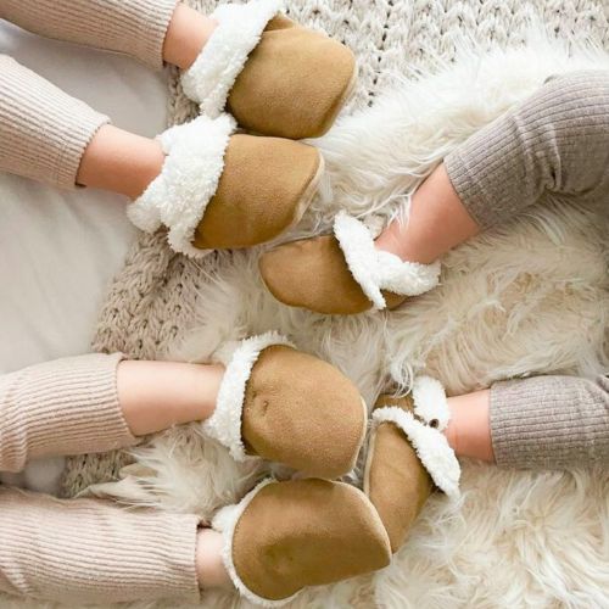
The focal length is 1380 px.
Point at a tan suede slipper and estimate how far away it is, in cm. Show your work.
Position in the image: (225, 188)
Edge pixels: (130, 205), (323, 168)
Size in the image = √((323 - 130)² + (205 - 168)²) = 197 px
Real size ≈ 14.5 cm
Distance from the camera = focal length × real size / size in the image = 1380 × 14.5 / 197 = 101.6 cm
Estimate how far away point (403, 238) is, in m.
1.058
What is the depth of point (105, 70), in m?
1.089
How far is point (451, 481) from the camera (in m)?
1.063
